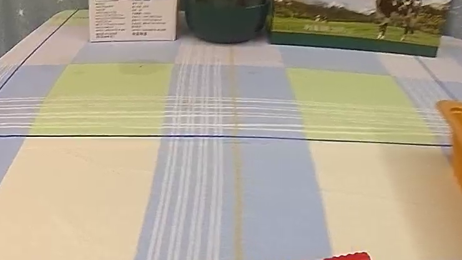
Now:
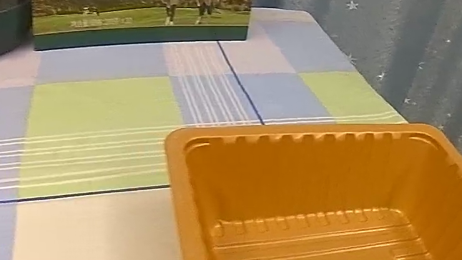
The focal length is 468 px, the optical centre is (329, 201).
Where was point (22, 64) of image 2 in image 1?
[264, 51]
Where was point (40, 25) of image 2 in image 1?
[279, 24]
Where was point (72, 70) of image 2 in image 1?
[313, 62]
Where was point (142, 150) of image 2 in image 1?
[392, 120]
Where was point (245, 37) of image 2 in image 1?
[435, 55]
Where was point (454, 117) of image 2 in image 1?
out of view
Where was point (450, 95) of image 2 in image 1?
out of view
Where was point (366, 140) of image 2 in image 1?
out of view
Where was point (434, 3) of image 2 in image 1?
out of view
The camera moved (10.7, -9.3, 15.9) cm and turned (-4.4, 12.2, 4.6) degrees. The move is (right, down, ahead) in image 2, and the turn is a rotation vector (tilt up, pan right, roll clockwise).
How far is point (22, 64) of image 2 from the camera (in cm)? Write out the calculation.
In image 1: (264, 51)
Lens distortion: too large to triangulate
Depth ~ 43.1 cm
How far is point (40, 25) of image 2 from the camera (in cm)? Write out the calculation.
In image 1: (279, 24)
Lens distortion: too large to triangulate
Depth ~ 44.1 cm
